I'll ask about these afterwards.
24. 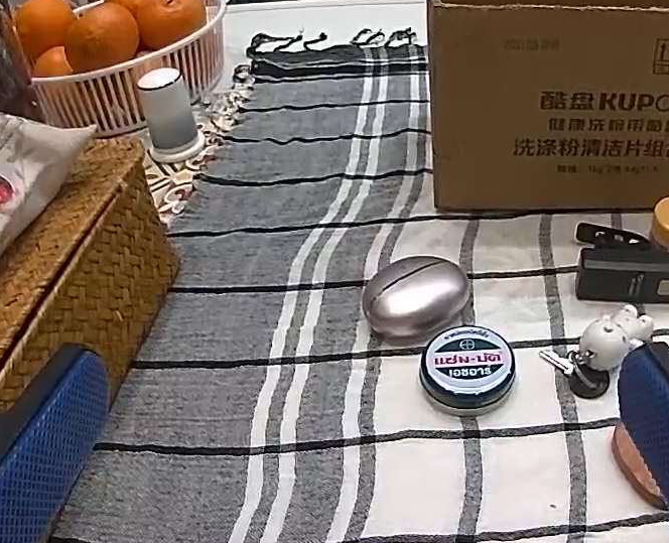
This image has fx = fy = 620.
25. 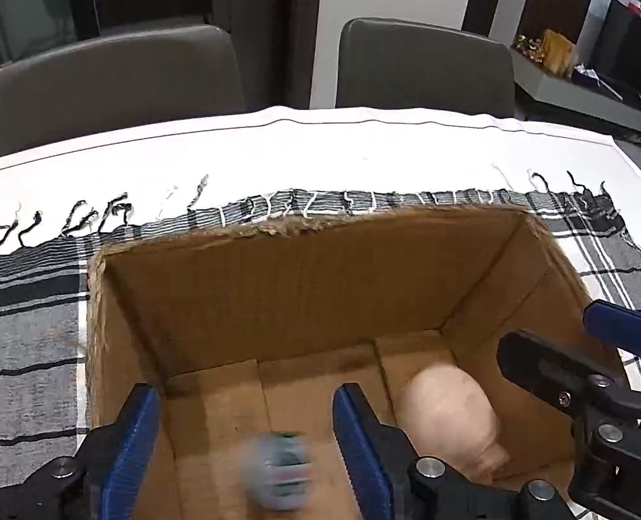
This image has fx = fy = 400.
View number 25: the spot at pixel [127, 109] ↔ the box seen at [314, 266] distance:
0.406 m.
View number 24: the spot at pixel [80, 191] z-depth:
0.326 m.
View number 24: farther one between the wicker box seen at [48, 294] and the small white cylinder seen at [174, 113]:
The small white cylinder.
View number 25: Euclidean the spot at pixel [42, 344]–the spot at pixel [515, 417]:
0.361 m.
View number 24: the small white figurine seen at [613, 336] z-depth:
0.291 m.
